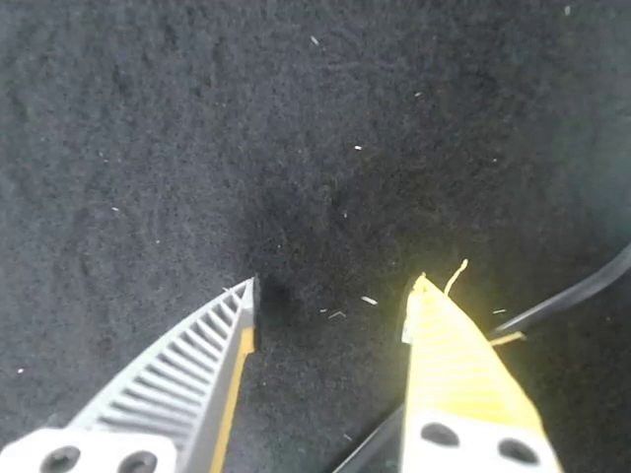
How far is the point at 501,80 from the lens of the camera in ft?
0.371

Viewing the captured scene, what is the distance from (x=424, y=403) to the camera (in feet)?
0.269

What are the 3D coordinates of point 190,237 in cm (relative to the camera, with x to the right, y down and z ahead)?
(-3.1, 0.2, 12.1)

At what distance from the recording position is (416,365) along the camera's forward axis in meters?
0.092

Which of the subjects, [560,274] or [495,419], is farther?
[560,274]

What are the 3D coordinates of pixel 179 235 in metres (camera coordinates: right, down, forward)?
(-0.034, 0.001, 0.121)

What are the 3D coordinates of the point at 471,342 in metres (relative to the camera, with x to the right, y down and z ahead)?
(0.036, 0.024, 0.096)

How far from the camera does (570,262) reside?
119mm

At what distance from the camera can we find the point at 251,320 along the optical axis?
10.5 centimetres

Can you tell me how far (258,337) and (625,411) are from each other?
0.104 m

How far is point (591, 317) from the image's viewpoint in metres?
0.121

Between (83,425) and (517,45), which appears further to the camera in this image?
(517,45)

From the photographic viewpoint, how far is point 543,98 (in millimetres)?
113

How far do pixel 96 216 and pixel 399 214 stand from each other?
8.1 cm

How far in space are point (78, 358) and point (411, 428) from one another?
0.097 m

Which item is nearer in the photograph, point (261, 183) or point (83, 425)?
point (83, 425)

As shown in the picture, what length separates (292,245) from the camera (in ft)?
0.396

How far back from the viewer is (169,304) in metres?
0.124

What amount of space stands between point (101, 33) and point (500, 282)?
12.2cm

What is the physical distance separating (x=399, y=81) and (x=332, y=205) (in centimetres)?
3.6

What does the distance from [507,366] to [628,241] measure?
0.045 meters
